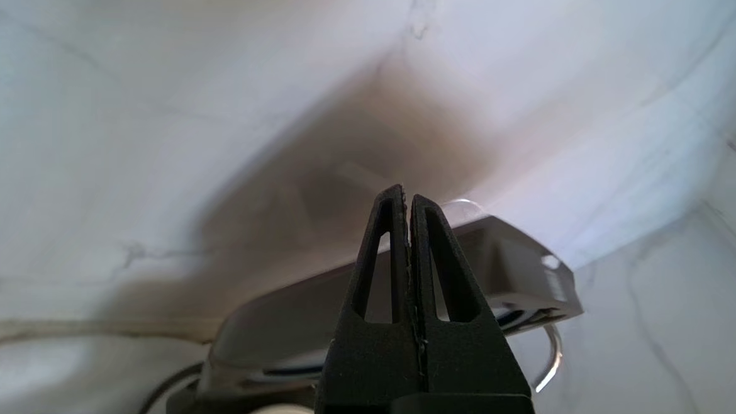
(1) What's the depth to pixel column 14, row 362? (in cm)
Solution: Depth: 39 cm.
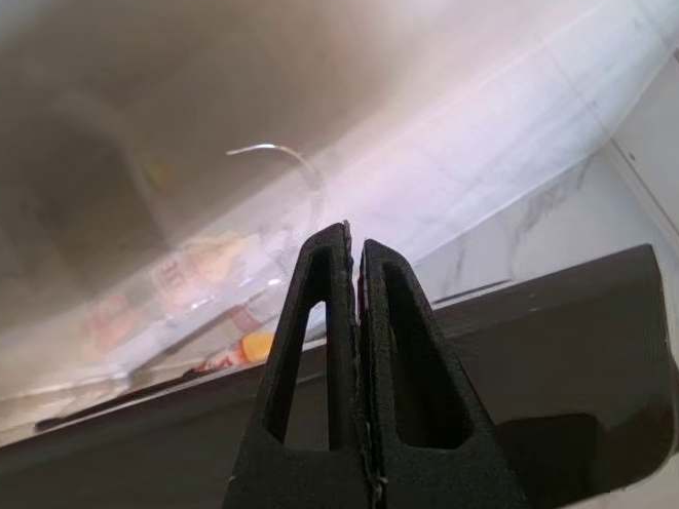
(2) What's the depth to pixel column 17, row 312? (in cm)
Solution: Depth: 39 cm.
